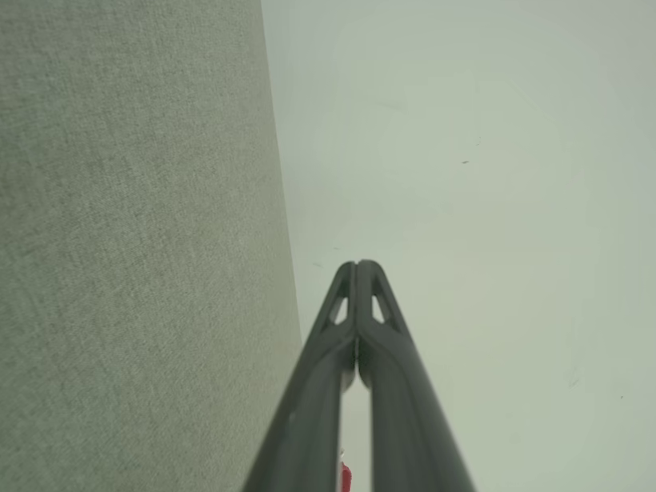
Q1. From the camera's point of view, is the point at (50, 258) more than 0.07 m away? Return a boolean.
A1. True

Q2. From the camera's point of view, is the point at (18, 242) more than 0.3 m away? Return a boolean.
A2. False

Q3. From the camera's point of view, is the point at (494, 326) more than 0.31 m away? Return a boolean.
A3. True

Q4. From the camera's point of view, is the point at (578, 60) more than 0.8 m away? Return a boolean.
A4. False

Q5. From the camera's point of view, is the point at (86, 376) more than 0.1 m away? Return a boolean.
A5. True

